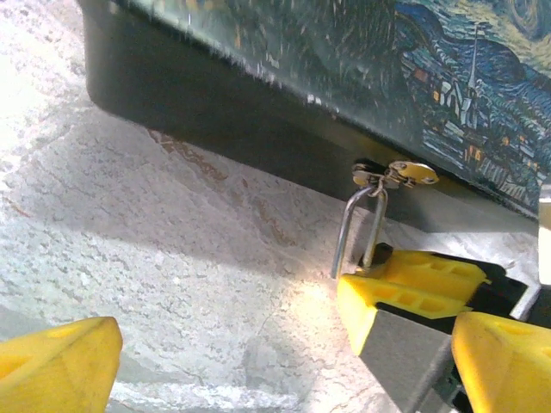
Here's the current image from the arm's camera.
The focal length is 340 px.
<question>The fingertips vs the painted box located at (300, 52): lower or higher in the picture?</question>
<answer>lower</answer>
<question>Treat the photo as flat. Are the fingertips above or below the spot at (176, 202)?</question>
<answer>below</answer>
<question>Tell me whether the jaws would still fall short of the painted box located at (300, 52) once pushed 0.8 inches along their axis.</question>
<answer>yes</answer>
